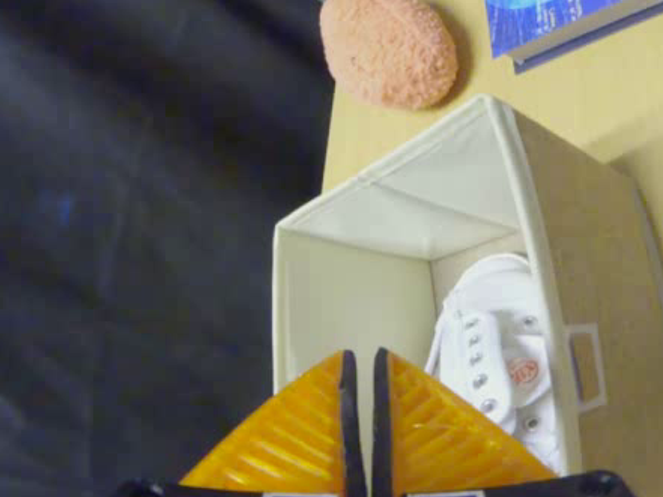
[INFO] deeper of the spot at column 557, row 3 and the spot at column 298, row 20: spot at column 298, row 20
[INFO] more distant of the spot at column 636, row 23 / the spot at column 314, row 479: spot at column 636, row 23
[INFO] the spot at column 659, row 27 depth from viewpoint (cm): 26.7
